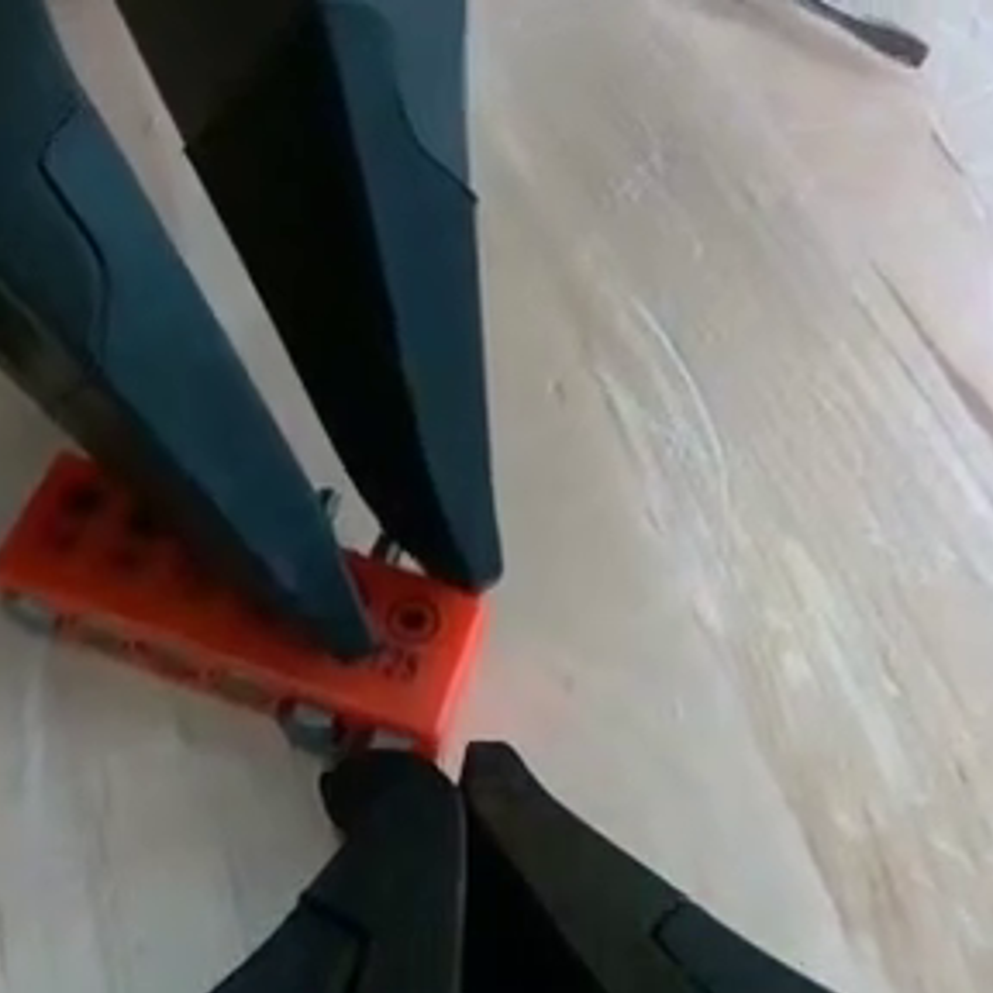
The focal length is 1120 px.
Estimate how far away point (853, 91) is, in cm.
16.8
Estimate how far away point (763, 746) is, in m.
0.12
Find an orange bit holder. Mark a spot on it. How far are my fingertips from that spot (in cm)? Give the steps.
Where the fingertips would meet: pixel (465, 814), depth: about 10.9 cm
Orange bit holder: pixel (94, 574), depth: about 11.9 cm
Ahead = object depth - fingertip depth = 11.9 - 10.9 = 1.0 cm
Right of the fingertips: about -3.8 cm
Down from the fingertips: about -2.4 cm
Distance = sqrt(ahead^2 + right^2 + down^2) = sqrt(1.0^2 + (-3.8)^2 + (-2.4)^2) = 4.6 cm
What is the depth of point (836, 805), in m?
0.11
